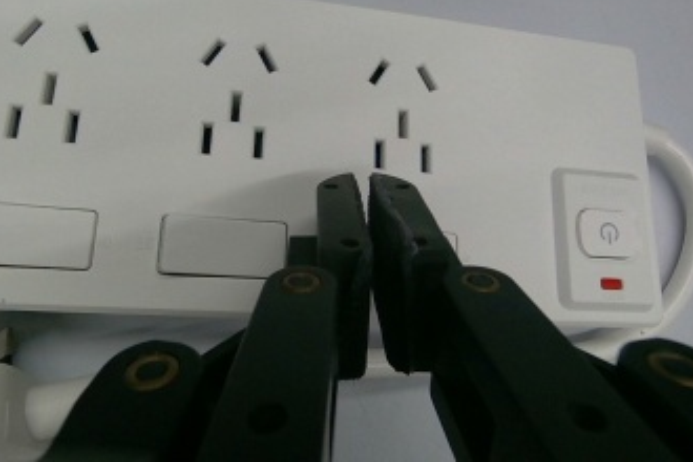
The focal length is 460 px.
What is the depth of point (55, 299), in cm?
10.0
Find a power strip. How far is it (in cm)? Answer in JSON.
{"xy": [129, 114], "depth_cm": 11.0}
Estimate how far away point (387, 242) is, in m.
0.086
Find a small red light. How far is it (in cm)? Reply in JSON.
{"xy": [612, 284], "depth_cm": 12.2}
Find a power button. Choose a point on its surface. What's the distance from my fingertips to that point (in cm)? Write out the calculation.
Where the fingertips would meet: pixel (372, 218), depth: about 11.2 cm
Power button: pixel (607, 227), depth: about 12.4 cm
Ahead = object depth - fingertip depth = 12.4 - 11.2 = 1.2 cm
Right of the fingertips: about 6.6 cm
Down from the fingertips: about 0.3 cm
Total distance = sqrt(ahead^2 + right^2 + down^2) = sqrt(1.2^2 + 6.6^2 + 0.3^2) = 6.7 cm
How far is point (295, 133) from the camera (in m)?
0.116
